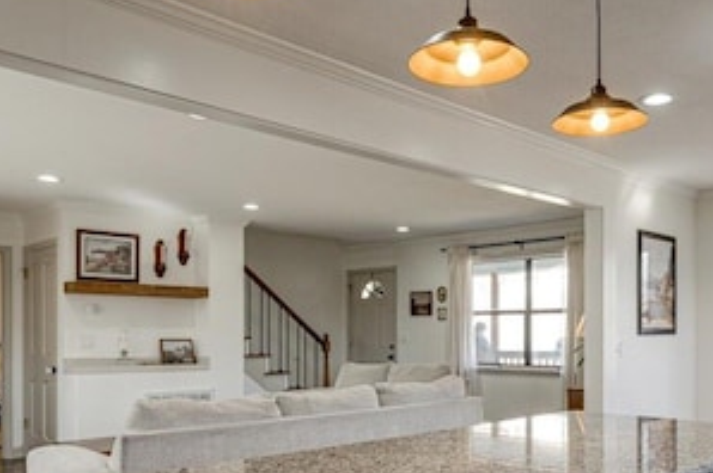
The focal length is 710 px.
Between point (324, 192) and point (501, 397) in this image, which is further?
point (501, 397)

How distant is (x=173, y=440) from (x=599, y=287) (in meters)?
3.20

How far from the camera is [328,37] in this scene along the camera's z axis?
325 cm

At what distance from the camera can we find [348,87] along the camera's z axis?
11.9ft

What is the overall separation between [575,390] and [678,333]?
4.56 ft

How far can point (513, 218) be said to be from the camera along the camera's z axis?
754cm

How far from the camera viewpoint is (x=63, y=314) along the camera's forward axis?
6975mm

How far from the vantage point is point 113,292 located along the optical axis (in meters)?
7.04

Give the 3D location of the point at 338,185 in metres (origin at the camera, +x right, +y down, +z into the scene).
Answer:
(-0.11, -0.40, 6.15)

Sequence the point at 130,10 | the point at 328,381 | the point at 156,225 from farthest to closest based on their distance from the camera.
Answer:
the point at 328,381 → the point at 156,225 → the point at 130,10

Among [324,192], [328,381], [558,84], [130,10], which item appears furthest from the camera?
[328,381]

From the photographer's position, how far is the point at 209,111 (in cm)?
315

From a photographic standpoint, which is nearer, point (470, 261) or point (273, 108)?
point (273, 108)

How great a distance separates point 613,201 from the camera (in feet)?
17.3

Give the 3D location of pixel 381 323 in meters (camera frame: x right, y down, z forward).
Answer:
(0.37, 1.18, 9.40)

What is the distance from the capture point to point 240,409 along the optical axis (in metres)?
3.69

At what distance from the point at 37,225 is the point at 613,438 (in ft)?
21.6

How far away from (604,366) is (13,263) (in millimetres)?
5864

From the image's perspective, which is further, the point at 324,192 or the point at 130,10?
the point at 324,192

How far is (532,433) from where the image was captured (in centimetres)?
231

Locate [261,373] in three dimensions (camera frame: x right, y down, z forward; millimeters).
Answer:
(-1064, 1641, 8470)

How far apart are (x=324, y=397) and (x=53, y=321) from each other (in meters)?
3.96

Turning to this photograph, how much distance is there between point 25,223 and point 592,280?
557 centimetres
